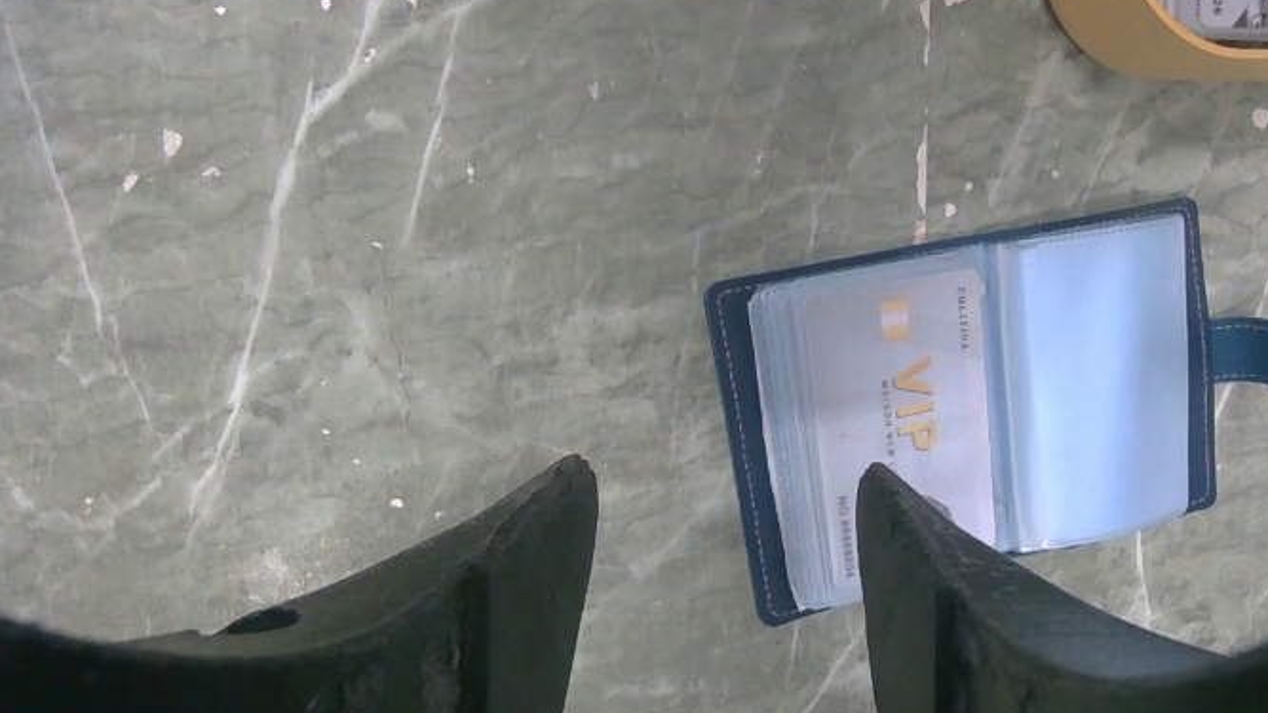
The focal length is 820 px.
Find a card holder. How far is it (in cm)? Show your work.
Pixel: (1111, 343)
Edge pixels: (996, 232), (1054, 546)
Apparent span = sqrt((1054 - 996)^2 + (546 - 232)^2) = 319 px
Real span: about 9.8 cm
Depth = focal length * real span / apparent span = 820 * 9.8 / 319 = 25.2 cm
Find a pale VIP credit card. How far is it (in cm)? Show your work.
Pixel: (892, 331)
Edge pixels: (818, 436), (988, 418)
Apparent span = sqrt((988 - 818)^2 + (436 - 418)^2) = 171 px
Real span: about 5.1 cm
Depth = focal length * real span / apparent span = 820 * 5.1 / 171 = 24.5 cm
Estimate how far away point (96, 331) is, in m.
0.196
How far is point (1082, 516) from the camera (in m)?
0.252
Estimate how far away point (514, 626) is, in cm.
9.9
